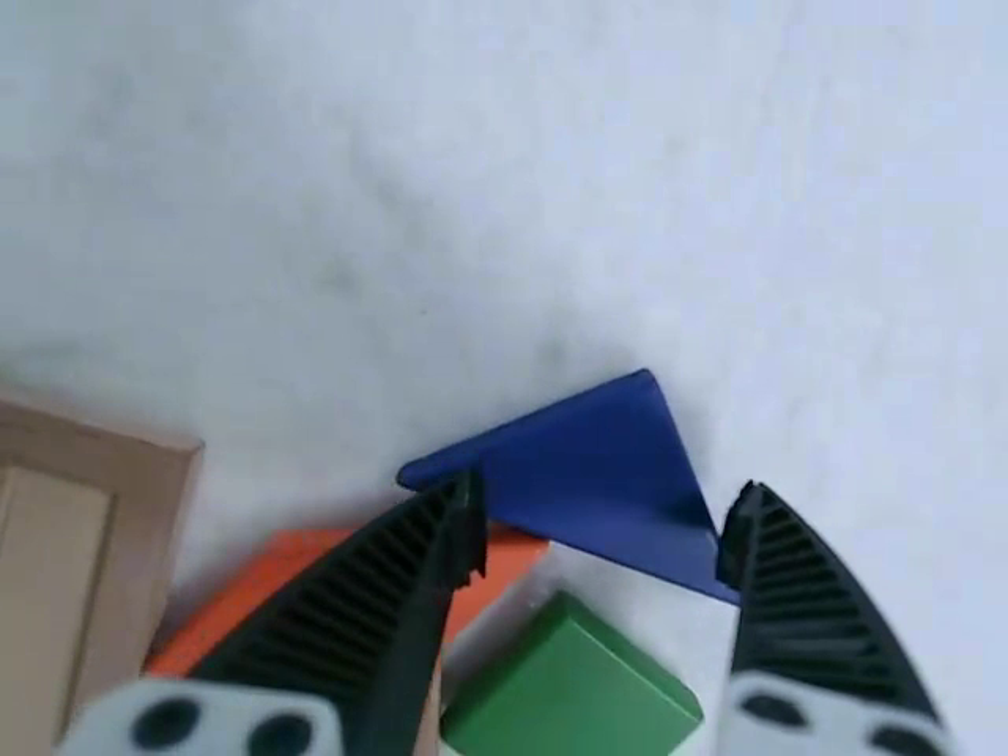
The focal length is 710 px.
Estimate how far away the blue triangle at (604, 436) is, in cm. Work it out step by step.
Physical size ~ 3.2 cm
Edge pixels: (566, 545), (626, 376)
Apparent size = sqrt((626 - 566)**2 + (545 - 376)**2) = 179 px
Depth = focal length * physical size / apparent size = 710 * 3.2 / 179 = 12.7 cm
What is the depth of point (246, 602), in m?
0.127
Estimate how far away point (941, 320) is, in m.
0.129
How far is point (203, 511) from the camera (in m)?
0.130
